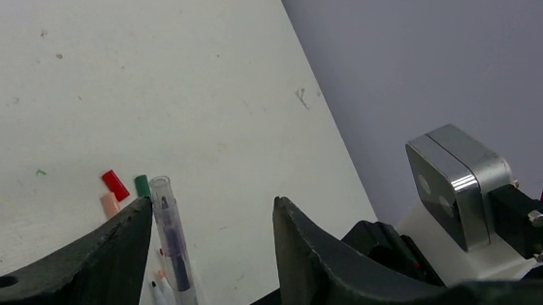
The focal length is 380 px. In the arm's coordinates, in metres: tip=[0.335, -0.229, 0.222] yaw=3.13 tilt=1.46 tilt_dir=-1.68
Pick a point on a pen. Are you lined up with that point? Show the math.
Pen: at (165, 203)
Where the gripper would land if it went straight down: (37, 290)
Gap right in the picture ~ -0.013 m (as if seen from straight overhead; perspective puts the point's pixel right of the landing spot)
Gap up in the picture ~ 0.002 m
Picture right, in the arm's axes = (cos(yaw), sin(yaw)) = (cos(3.13), sin(3.13)) = (-1.000, 0.012)
Picture up, in the arm's axes = (-sin(yaw), cos(yaw)) = (-0.012, -1.000)
Move = gap right * picture right + gap up * picture up = -0.013 * (-1.000, 0.012) + 0.002 * (-0.012, -1.000) = (0.013, -0.002) m
Goal = tip + move = (0.335, -0.229) + (0.013, -0.002) = (0.348, -0.231) m
Distance to move = sqrt(0.013**2 + (-0.002)**2) = 0.013 m
Lined up (within 0.02 m)? 0.013 < 0.02, so yes
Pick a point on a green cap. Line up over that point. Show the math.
Green cap: at (141, 181)
Where the gripper would land if it went straight down: (37, 290)
Gap right in the picture ~ 0.069 m
Gap up in the picture ~ 0.112 m
Picture right, in the arm's axes = (cos(yaw), sin(yaw)) = (cos(3.13), sin(3.13)) = (-1.000, 0.012)
Picture up, in the arm's axes = (-sin(yaw), cos(yaw)) = (-0.012, -1.000)
Move = gap right * picture right + gap up * picture up = 0.069 * (-1.000, 0.012) + 0.112 * (-0.012, -1.000) = (-0.070, -0.111) m
Goal = tip + move = (0.335, -0.229) + (-0.070, -0.111) = (0.265, -0.340) m
Distance to move = sqrt((-0.070)**2 + (-0.111)**2) = 0.131 m
Lined up before the move (within 0.02 m)? 0.131 >= 0.02, so no
